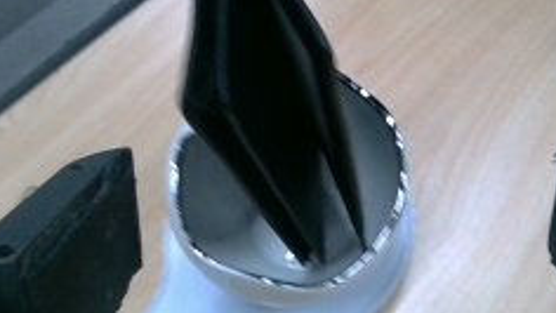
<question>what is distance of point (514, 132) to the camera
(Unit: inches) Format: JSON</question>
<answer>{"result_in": 14.2}</answer>
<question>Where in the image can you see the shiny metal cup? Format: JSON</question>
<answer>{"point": [382, 168]}</answer>
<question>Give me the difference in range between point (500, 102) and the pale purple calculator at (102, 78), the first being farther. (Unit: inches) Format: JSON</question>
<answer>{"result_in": null}</answer>
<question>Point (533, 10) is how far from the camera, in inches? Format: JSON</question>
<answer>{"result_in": 16.5}</answer>
